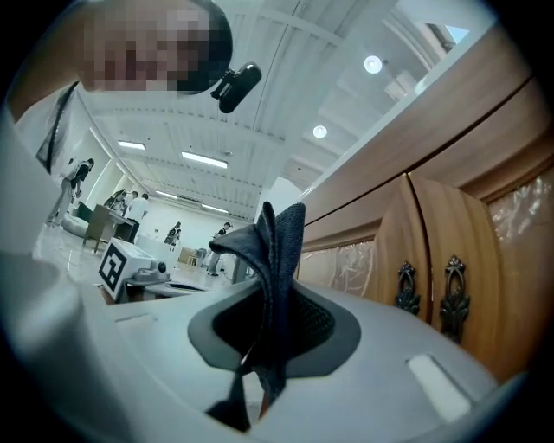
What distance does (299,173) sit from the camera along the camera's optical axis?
761.1 cm

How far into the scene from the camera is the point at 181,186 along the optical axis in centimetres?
470.5

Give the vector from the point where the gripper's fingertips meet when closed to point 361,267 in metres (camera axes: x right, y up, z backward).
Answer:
(0.099, -0.004, -0.019)

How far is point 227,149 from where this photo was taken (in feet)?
9.402

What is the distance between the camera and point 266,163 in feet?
10.476

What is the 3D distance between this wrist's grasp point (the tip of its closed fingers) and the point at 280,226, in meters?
0.046

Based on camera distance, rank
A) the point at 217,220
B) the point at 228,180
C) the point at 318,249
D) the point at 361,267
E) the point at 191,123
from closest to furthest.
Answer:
the point at 361,267 < the point at 318,249 < the point at 191,123 < the point at 228,180 < the point at 217,220

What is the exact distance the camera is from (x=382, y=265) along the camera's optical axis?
101 mm

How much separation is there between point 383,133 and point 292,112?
246.8 cm

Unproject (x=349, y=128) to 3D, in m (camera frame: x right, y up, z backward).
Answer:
(3.114, 3.838, -4.674)

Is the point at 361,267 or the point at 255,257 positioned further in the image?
the point at 361,267

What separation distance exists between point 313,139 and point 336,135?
1.066 meters

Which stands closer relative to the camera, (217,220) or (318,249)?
(318,249)

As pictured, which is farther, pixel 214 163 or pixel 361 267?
pixel 214 163

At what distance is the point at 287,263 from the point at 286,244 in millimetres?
15

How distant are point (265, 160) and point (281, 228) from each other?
332.2 centimetres

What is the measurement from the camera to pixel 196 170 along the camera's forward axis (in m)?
3.699

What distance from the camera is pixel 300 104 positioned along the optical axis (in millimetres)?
1668

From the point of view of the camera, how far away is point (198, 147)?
111.10 inches

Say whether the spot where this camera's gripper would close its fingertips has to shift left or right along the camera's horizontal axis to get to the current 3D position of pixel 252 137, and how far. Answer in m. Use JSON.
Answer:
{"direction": "left", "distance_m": 0.489}

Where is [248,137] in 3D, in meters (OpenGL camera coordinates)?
(-0.565, 1.532, -2.280)

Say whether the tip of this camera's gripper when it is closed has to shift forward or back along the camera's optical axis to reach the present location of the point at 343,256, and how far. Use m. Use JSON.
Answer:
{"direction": "forward", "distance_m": 0.050}

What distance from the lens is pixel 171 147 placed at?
2784mm

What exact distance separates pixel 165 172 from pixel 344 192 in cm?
587.0

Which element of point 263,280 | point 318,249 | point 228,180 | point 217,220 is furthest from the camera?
point 217,220

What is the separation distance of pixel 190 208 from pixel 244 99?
5826 mm

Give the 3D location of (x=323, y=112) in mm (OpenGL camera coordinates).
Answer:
(1771, 4046, -4186)
